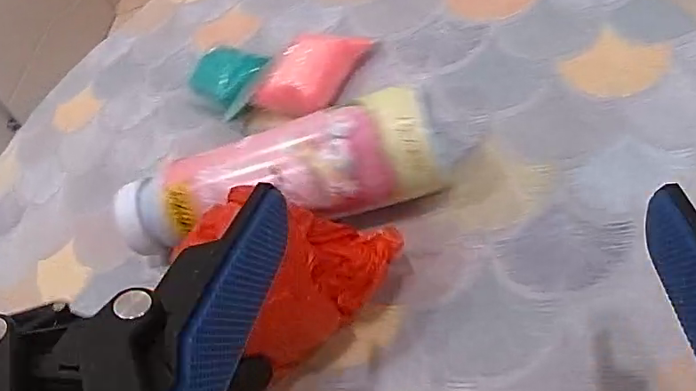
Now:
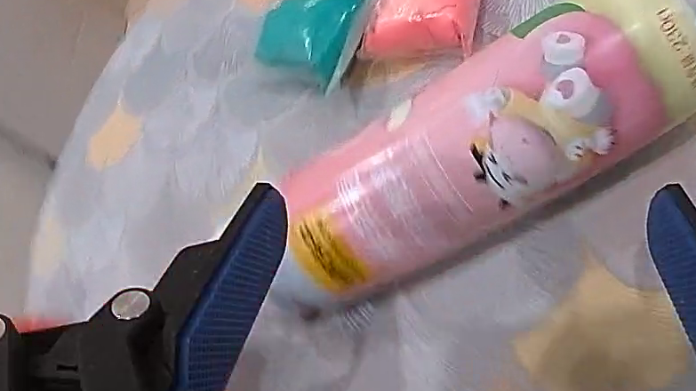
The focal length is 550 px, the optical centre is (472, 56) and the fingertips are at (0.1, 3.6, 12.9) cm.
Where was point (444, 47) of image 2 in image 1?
[304, 110]
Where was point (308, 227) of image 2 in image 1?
[174, 192]
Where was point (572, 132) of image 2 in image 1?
[332, 177]
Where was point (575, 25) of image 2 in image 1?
[355, 113]
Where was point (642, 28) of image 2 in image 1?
[388, 126]
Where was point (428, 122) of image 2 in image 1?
[258, 150]
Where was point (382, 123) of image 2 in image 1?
[234, 145]
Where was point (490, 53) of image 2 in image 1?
[310, 118]
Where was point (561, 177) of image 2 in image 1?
[324, 204]
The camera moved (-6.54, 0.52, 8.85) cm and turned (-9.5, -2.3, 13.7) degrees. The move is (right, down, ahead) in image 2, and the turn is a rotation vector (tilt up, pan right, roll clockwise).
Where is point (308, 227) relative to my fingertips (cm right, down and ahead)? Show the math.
In image 1: (174, 192)
Lens distortion: too large to triangulate
Depth ~ 14.6 cm
Right of the camera ~ -4.6 cm
Down from the camera ~ 4.9 cm
From the fingertips = (right, down, depth) - fingertips = (-4.6, 4.9, 14.6) - (0.1, 3.6, 12.9) = (-4.7, 1.3, 1.7) cm
Between the fingers? maybe
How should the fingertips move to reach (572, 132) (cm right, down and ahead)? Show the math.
In image 1: (332, 177)
Lens distortion: small
Without the rotation = (332, 177) rotated by (9.5, 2.3, -13.7) degrees = (379, 110)
Parallax in x = 379 - 572 = -193 px
Pixels from centre = 379 - 472 = -93 px
Depth = (focal length * move right - pixels from centre * move ahead) / parallax = (550 * (-6.54) - (-93) * 8.85) / (-193) = (-3597 - (-823.05)) / (-193) = -2773.95 / (-193) = 14.4 cm
Right of the camera = (x - centre x) * depth / focal length = (572 - 472) * 14.4 / 550 = 2.6 cm
Down from the camera = (y - centre y) * depth / focal length = (132 - 56) * 14.4 / 550 = 2.0 cm
From the fingertips = (right, down, depth) - fingertips = (2.6, 2.0, 14.4) - (0.1, 3.6, 12.9) = (2.5, -1.6, 1.5) cm
Between the fingers? no
